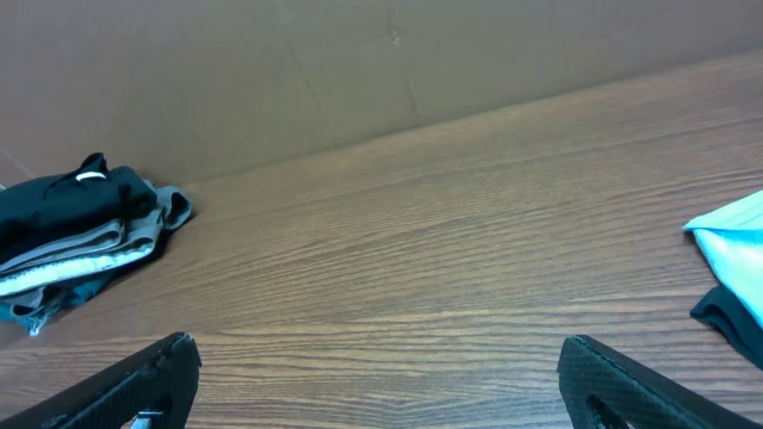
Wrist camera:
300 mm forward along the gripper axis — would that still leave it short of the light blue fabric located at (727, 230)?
No.

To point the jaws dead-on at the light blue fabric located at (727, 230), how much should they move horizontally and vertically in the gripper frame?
Move the gripper 248 mm to the right and 54 mm down.

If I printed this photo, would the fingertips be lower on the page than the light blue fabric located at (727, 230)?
Yes.

